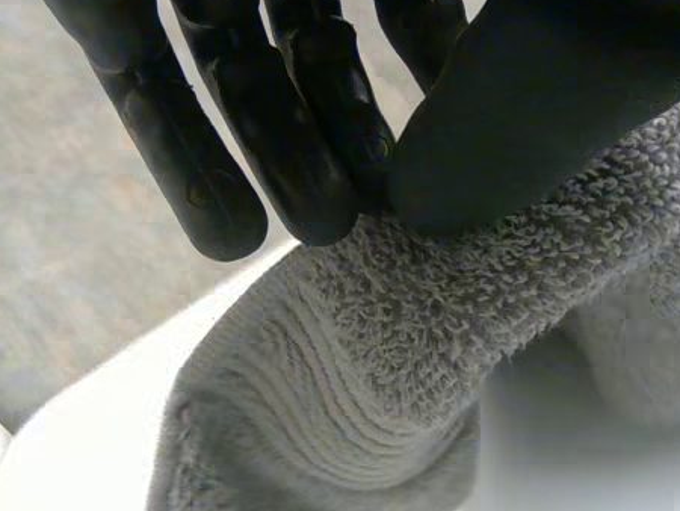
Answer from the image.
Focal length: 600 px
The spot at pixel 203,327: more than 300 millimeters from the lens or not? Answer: Yes.
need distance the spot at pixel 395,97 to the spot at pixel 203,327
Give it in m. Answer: 0.355
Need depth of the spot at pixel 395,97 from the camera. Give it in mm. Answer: 728
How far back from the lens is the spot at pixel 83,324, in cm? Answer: 69.4
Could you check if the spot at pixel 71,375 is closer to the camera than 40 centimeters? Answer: No.
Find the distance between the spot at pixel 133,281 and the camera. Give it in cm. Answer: 69.7
